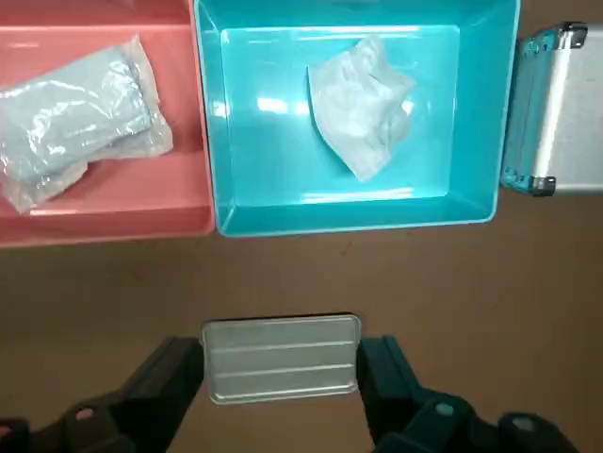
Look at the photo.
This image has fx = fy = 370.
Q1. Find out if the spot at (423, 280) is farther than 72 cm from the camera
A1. no

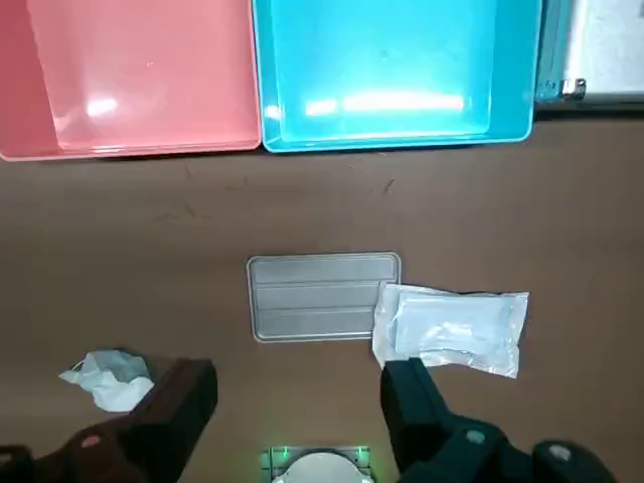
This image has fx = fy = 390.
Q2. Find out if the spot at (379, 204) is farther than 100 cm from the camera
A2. no

